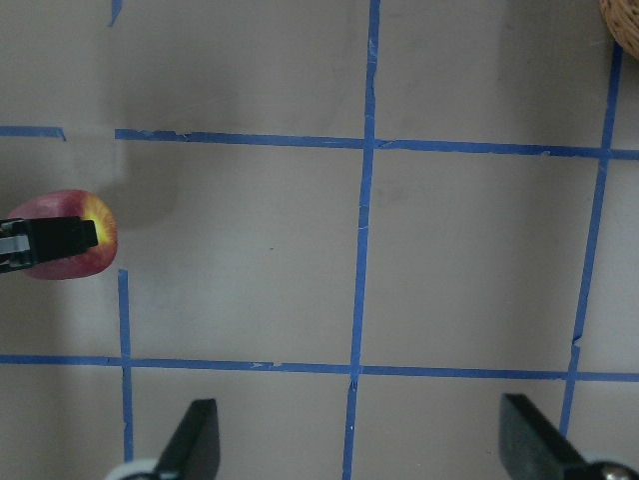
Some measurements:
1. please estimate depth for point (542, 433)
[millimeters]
approx. 119 millimeters
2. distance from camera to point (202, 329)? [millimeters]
approx. 492 millimeters
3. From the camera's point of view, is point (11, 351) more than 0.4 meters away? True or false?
true
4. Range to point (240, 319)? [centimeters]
approx. 49.0 centimeters
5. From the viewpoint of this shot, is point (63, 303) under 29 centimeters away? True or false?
false
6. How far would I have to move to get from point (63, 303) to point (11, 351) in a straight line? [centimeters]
approx. 8.2 centimeters
